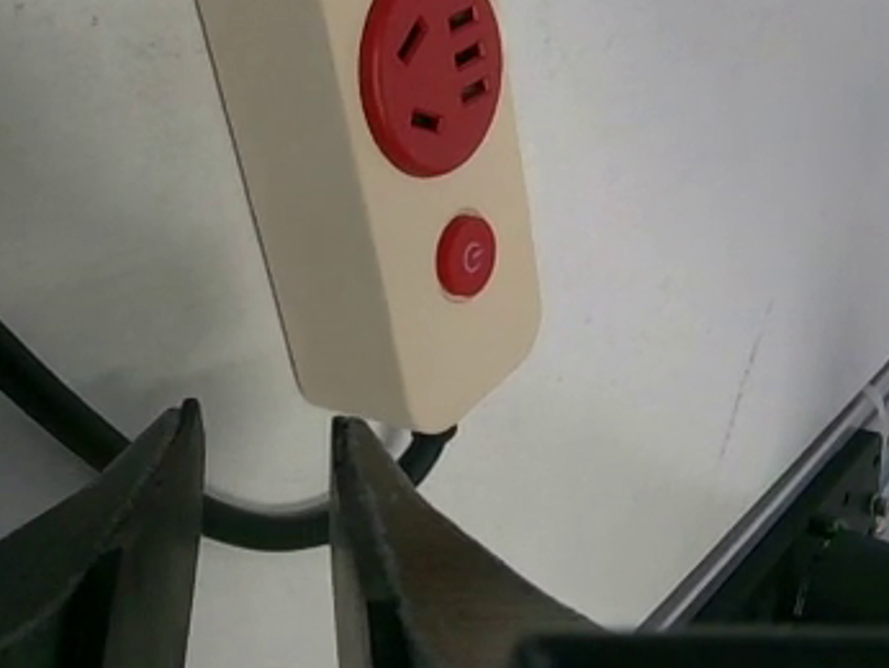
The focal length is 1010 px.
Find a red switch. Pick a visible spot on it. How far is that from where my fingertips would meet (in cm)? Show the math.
Where the fingertips would meet: at (264, 434), depth ≈ 14.9 cm
Red switch: at (466, 255), depth ≈ 18.2 cm
Forward = object depth - fingertip depth = 18.2 - 14.9 = 3.3 cm
Right of the fingertips ≈ 3.5 cm
Down from the fingertips ≈ -2.8 cm
Total distance = sqrt(forward^2 + right^2 + down^2) = sqrt(3.3^2 + 3.5^2 + (-2.8)^2) = 5.6 cm
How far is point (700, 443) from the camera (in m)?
0.354
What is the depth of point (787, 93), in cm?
35.9
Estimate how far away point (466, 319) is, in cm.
18.9
